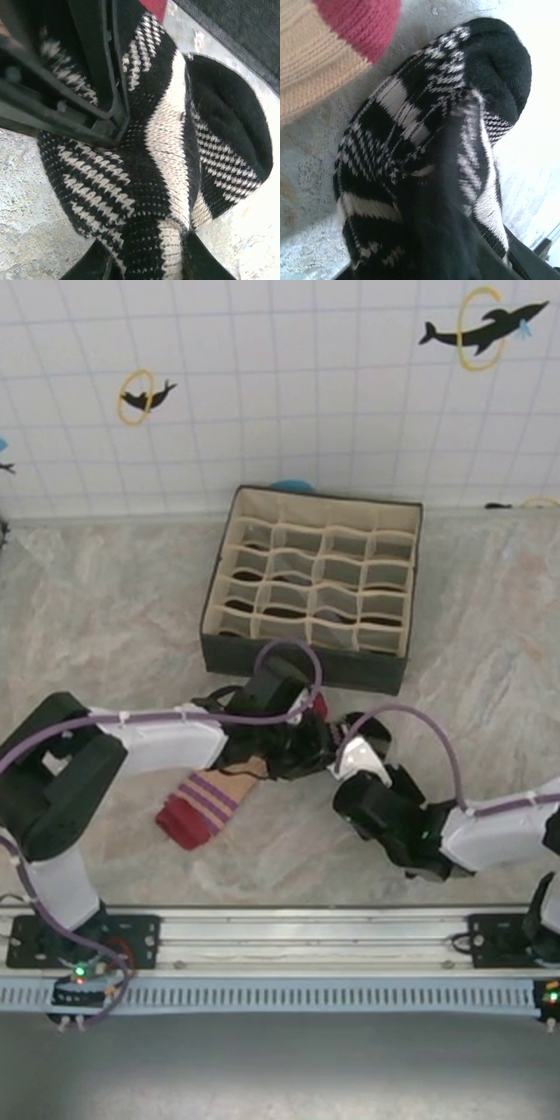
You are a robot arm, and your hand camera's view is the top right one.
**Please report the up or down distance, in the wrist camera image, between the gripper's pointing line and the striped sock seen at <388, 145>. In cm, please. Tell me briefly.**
About 3 cm up.

